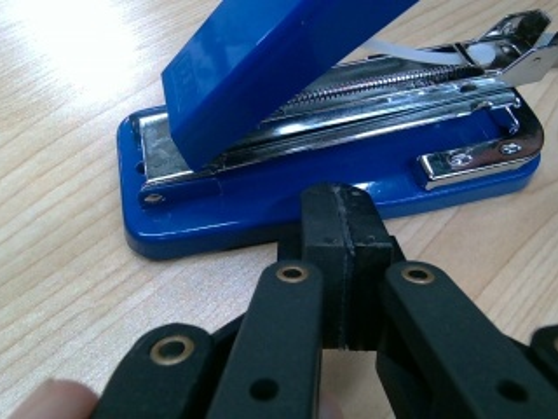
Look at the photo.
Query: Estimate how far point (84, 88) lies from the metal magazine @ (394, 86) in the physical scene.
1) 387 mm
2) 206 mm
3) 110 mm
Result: 3
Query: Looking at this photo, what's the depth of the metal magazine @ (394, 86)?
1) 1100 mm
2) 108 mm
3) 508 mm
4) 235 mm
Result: 2
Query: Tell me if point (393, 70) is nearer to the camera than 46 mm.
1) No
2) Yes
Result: 1
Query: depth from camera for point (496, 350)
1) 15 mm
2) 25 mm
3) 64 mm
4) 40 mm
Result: 4
